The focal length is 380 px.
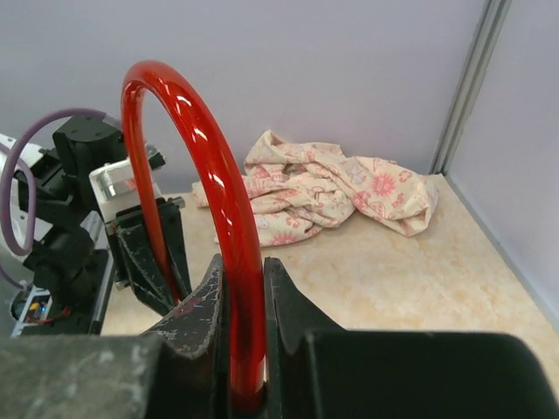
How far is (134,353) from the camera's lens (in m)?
0.032

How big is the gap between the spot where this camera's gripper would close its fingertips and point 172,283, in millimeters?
240

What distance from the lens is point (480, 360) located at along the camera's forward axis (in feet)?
0.110

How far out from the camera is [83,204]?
0.431m

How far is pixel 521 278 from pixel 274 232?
17.32 inches

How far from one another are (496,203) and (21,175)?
0.795 metres

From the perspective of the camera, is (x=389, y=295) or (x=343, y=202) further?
(x=343, y=202)

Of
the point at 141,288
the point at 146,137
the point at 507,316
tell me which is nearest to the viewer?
the point at 141,288

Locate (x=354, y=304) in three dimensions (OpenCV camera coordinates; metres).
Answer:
(0.122, 0.156, 0.625)

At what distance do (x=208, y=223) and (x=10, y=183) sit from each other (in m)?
0.398

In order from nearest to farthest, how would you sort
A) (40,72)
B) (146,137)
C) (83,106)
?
(40,72) → (83,106) → (146,137)

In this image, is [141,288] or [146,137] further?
[146,137]

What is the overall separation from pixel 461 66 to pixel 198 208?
61.1 centimetres

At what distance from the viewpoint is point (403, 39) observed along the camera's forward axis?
2.377 ft

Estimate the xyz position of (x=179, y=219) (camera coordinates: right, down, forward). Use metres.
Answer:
(-0.098, 0.010, 0.368)

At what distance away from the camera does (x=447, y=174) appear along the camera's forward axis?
90.7cm

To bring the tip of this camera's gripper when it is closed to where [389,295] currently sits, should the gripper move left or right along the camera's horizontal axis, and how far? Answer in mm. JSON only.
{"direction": "right", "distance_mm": 192}

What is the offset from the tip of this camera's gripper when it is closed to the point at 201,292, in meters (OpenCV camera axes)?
(-0.012, 0.001, -0.048)

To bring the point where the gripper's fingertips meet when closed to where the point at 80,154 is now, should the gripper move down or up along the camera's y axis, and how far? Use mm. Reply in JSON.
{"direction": "up", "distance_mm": 77}

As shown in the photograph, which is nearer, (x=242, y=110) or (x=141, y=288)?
(x=141, y=288)

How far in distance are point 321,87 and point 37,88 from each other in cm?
54.8

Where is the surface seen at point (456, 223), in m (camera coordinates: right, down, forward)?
(0.354, 0.027, 0.768)

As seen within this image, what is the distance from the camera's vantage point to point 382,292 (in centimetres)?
64.1

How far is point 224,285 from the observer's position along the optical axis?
0.113 meters

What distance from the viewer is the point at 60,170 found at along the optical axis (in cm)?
43.5

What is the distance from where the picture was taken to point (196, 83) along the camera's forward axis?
28.69 inches

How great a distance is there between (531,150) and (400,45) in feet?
0.988
